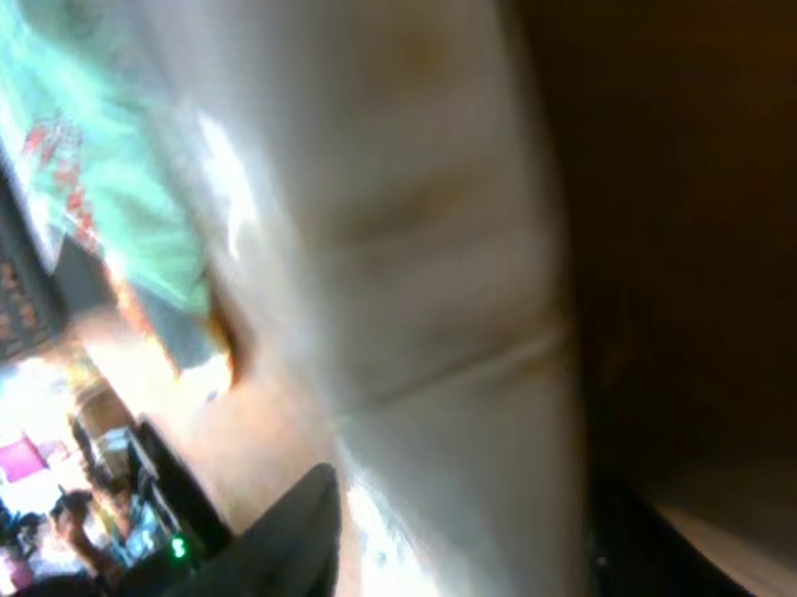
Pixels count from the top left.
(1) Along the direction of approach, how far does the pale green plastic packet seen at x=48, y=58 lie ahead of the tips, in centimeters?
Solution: 8
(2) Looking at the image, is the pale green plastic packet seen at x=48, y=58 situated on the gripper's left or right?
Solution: left
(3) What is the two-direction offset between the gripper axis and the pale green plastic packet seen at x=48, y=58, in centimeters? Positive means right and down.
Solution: [-11, -7]
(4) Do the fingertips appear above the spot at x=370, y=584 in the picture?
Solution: yes
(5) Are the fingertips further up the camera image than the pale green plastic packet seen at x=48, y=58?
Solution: no
